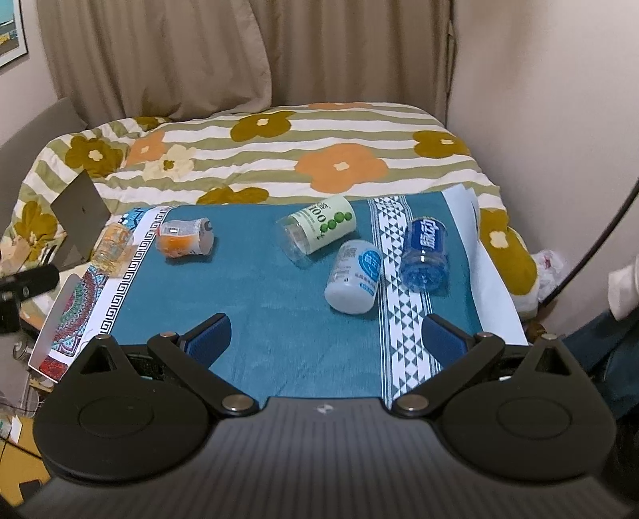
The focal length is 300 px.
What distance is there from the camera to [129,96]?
4.065 ft

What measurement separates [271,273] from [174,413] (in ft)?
1.23

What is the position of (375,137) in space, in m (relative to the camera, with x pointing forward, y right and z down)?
(1.044, 0.191, -0.411)

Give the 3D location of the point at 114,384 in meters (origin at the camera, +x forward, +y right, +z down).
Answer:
(0.053, -0.050, 0.033)

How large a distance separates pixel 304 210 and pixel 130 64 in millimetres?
1518

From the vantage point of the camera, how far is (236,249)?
1.498 ft

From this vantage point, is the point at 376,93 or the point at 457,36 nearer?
the point at 457,36

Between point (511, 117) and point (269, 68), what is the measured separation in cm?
100.9

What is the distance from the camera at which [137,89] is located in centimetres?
122.6

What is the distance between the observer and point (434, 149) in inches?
37.81

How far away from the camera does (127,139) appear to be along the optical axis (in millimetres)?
1219

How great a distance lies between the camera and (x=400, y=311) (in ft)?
1.21

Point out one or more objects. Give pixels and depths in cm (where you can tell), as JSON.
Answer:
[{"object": "blue cup", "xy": [425, 254], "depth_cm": 35.1}, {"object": "patterned mat", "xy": [68, 315]}, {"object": "yellowish cup", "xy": [113, 248], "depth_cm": 40.8}, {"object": "orange-labelled cup", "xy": [186, 236], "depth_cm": 41.1}, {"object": "white-and-blue cup", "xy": [354, 276], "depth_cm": 33.4}, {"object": "green-dotted cup", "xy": [320, 228], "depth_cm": 40.7}]

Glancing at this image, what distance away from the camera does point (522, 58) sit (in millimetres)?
641

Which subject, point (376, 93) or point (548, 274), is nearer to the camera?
point (548, 274)

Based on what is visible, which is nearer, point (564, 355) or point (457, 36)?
point (564, 355)

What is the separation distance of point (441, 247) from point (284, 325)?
222 mm

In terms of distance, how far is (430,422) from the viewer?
5.0 centimetres
